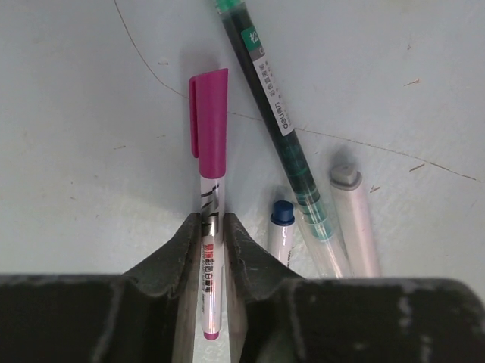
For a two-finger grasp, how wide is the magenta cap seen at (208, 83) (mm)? 15 mm wide.
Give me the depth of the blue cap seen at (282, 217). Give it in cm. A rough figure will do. Close to 14 cm.
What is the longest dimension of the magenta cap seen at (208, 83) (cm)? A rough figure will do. Roughly 4 cm.
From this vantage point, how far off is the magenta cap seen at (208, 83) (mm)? 115 mm, roughly.
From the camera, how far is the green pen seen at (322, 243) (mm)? Around 152 mm.
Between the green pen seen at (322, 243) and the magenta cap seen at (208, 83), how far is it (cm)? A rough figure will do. It comes to 9 cm.
